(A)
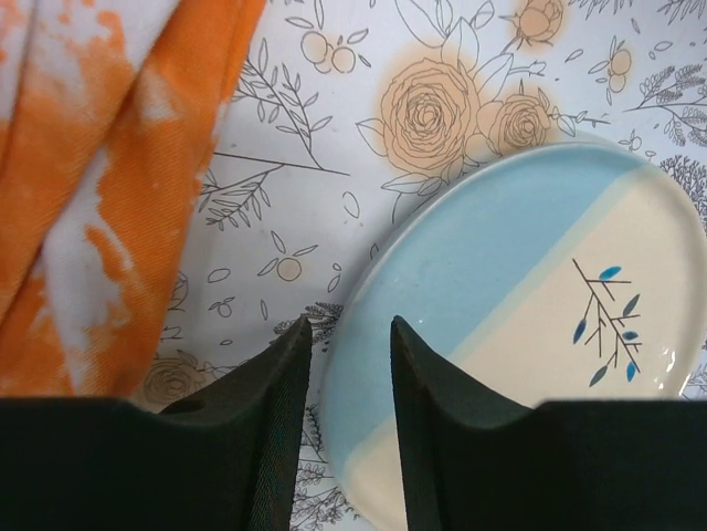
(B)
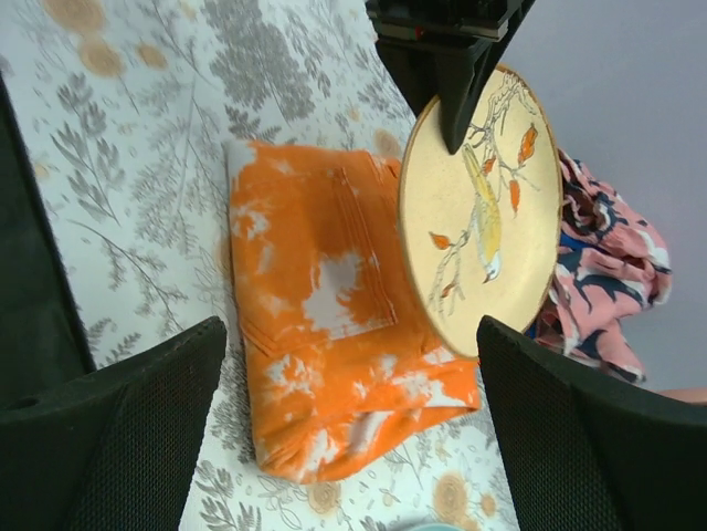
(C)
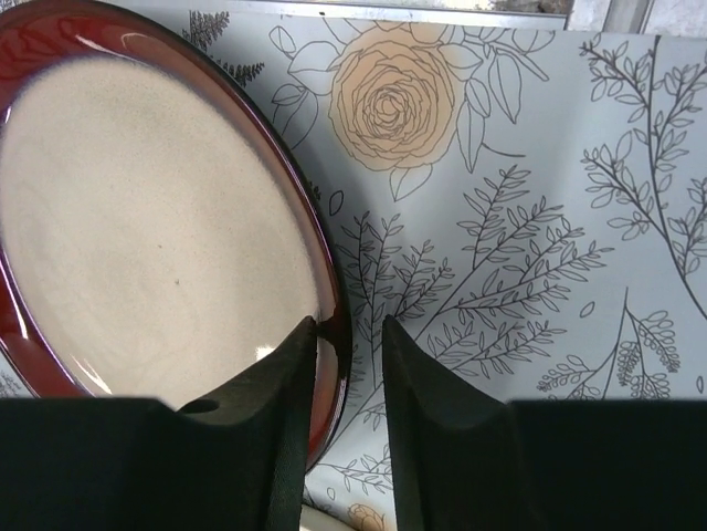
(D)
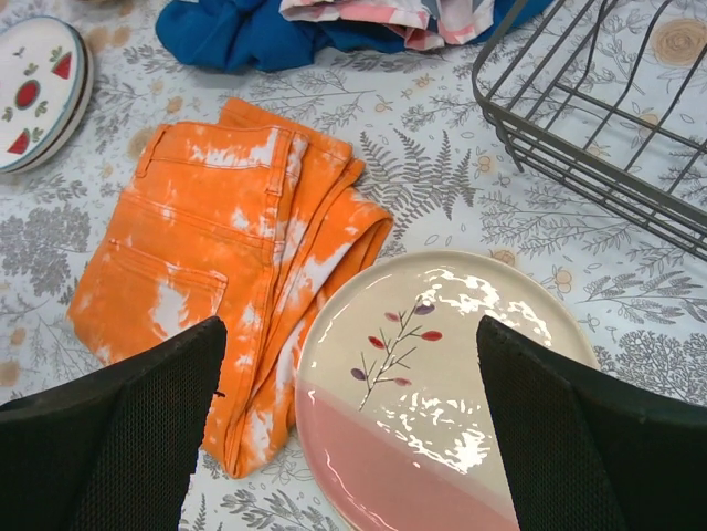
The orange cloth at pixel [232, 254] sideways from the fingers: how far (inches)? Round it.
Left 4 inches
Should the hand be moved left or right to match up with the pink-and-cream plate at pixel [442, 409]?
Right
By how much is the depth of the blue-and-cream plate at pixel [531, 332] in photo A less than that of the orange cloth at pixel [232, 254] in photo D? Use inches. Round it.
6 inches
